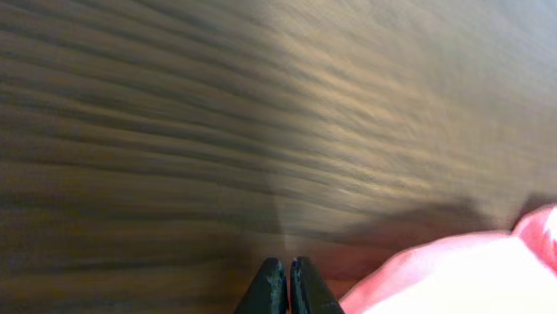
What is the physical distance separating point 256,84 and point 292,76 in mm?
14

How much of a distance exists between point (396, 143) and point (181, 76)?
86mm

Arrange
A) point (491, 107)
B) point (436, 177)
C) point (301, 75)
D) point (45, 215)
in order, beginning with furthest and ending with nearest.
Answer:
1. point (491, 107)
2. point (436, 177)
3. point (301, 75)
4. point (45, 215)

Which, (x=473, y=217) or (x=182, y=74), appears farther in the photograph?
(x=473, y=217)

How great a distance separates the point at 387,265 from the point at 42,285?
109 mm

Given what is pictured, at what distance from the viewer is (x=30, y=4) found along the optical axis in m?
0.076

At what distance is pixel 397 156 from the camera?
5.35 inches

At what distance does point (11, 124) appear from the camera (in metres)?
0.074

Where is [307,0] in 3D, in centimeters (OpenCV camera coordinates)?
(1.0, -5.2, 11.3)

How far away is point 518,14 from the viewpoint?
0.608 ft

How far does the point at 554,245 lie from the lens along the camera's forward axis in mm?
175

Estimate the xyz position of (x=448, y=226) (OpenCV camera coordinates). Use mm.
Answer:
(77, 32, 154)

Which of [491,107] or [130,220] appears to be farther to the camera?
[491,107]

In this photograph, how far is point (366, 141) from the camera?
127 millimetres

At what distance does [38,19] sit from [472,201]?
0.177m

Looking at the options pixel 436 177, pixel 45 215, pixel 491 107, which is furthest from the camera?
pixel 491 107

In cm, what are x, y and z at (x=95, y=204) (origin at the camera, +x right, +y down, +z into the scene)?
(-4.3, 1.1, 8.2)

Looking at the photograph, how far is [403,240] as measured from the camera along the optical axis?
0.456 feet

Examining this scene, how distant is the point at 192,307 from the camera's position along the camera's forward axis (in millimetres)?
95

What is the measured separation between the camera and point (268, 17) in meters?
0.105

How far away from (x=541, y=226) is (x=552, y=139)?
6.6 cm

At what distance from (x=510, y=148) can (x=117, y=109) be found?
0.191 metres

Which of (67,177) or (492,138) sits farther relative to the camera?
(492,138)
